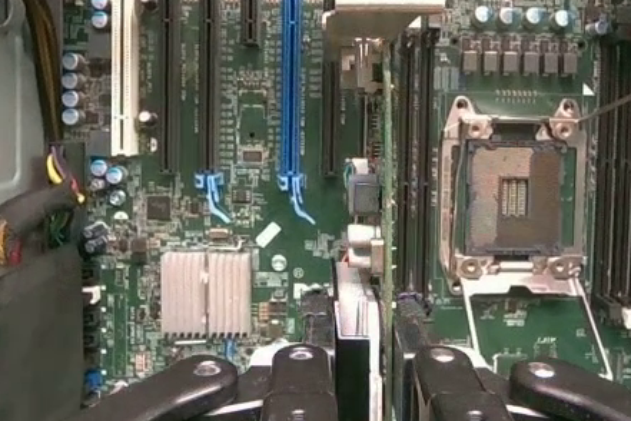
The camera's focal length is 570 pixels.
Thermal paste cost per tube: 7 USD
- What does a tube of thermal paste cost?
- 7 USD
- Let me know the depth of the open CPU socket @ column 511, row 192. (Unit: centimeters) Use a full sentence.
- The distance between the lens and the open CPU socket @ column 511, row 192 is 29.0 centimeters.
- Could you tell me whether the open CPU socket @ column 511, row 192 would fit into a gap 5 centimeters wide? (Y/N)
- N
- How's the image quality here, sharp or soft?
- A bit soft and low-res
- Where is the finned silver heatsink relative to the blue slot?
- The finned heatsink is below and to the left of the blue slot in the image.
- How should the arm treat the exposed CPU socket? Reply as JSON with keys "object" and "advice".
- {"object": "CPU socket", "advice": "Don't touch the contacts; keep the fingers and any loose parts clear of them."}
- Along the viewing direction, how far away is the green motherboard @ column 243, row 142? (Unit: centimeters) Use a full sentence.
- The camera is separated from the green motherboard @ column 243, row 142 by 28.6 centimeters.
